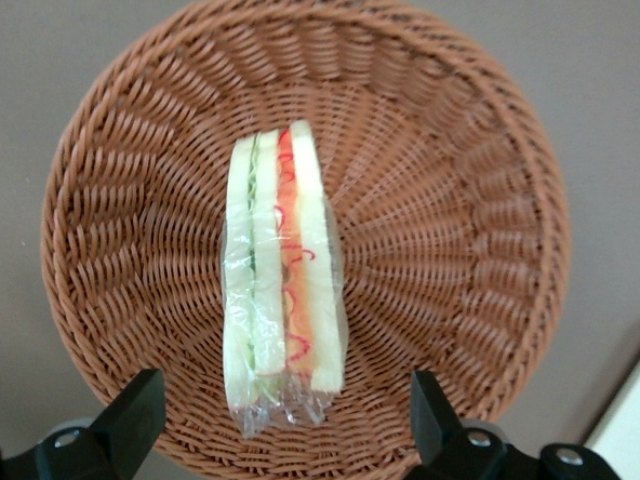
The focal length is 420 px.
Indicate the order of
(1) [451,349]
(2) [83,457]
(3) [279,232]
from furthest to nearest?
(1) [451,349]
(3) [279,232]
(2) [83,457]

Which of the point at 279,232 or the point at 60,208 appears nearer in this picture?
the point at 279,232

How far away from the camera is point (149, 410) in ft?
0.445

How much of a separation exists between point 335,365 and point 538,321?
0.444 feet

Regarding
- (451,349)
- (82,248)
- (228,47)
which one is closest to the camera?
(228,47)

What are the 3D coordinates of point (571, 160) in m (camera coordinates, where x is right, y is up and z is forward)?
(0.166, 0.052, 0.274)

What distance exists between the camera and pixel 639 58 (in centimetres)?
26.2

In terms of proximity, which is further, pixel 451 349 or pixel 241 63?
pixel 451 349

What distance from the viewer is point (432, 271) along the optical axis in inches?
10.71

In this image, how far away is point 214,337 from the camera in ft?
0.941

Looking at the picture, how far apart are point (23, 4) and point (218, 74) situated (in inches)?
5.32

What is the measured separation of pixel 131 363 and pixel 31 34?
0.214 meters

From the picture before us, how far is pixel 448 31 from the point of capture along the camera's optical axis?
0.206 meters

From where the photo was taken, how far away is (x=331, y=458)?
0.267m

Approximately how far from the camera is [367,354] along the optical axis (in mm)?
286

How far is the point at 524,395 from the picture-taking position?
306 millimetres

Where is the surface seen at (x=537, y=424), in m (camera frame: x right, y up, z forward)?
(0.163, -0.138, 0.311)

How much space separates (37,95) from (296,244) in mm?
212

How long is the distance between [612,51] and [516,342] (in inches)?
7.55

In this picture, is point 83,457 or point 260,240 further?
point 260,240

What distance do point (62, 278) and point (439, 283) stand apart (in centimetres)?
22.6

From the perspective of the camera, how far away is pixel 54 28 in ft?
0.852

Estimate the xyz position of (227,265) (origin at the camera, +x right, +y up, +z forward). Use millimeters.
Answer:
(-41, -11, 188)
